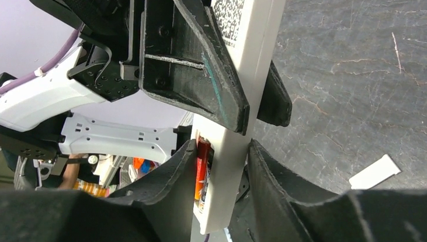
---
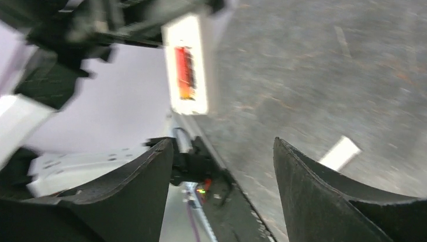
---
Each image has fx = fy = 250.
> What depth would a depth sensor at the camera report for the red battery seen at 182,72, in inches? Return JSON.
{"value_in": 8.1}
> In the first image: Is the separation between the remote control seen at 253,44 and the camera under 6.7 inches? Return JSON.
{"value": true}
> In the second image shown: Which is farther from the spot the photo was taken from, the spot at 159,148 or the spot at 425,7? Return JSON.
{"value": "spot at 425,7"}
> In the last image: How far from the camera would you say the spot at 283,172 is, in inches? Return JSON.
{"value_in": 4.9}
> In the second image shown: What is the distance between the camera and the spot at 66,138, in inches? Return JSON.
{"value_in": 29.5}
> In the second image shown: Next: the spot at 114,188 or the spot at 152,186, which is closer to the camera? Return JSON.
{"value": "spot at 114,188"}
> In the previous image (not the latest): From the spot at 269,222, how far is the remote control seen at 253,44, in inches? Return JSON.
{"value_in": 2.8}
